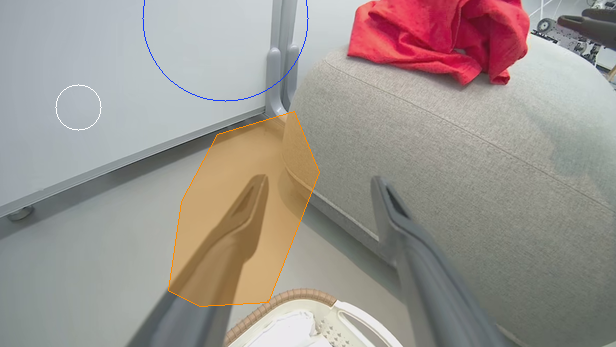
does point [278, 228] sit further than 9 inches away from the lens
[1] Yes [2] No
1
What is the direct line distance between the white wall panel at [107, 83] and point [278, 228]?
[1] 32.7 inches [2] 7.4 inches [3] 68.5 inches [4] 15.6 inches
4
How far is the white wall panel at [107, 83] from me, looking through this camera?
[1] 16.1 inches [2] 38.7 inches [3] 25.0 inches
1
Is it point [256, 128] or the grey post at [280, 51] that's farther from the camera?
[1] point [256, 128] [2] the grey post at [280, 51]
1
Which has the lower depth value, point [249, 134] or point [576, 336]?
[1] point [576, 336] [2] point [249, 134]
1
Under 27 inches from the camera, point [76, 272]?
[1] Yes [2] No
1
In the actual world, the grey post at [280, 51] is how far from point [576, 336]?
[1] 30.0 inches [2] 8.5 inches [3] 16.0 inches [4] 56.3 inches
1
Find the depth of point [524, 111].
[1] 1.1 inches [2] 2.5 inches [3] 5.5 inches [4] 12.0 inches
4
